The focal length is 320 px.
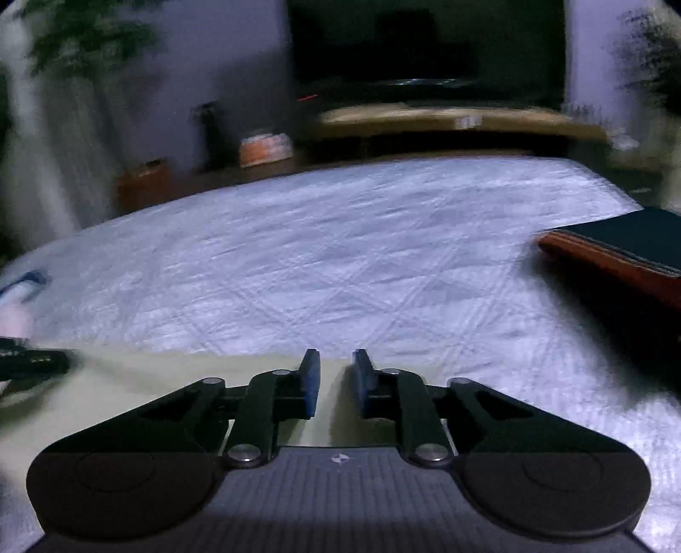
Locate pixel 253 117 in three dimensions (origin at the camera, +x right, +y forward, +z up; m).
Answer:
(-0.358, 1.128, 0.686)

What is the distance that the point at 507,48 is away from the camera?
0.758m

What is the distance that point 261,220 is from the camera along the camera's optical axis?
0.338m

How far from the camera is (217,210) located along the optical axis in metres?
0.379

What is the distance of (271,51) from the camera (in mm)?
963

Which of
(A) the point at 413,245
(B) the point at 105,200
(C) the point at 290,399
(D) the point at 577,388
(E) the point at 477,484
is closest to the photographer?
(E) the point at 477,484

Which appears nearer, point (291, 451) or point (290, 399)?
point (291, 451)

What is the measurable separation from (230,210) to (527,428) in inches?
15.17

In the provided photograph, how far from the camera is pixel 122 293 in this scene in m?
0.265

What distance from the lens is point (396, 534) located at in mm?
36

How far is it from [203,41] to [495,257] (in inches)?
52.14

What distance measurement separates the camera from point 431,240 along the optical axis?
0.888 feet

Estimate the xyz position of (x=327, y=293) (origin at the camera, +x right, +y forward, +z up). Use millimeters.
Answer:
(-11, 232, -5)

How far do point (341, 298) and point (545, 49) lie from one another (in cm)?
125.6

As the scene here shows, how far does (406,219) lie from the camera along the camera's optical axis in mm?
303

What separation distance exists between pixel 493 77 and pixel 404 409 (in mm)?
1192

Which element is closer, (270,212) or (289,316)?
(289,316)

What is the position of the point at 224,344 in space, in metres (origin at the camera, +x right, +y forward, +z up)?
(-0.079, 0.202, -0.039)

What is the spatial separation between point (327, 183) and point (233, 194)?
0.132 metres

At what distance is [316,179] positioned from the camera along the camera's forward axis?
41.2 cm

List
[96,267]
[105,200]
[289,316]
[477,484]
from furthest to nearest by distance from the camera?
[105,200] > [96,267] > [289,316] > [477,484]

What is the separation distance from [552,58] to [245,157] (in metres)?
1.202

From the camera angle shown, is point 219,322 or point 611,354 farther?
point 219,322
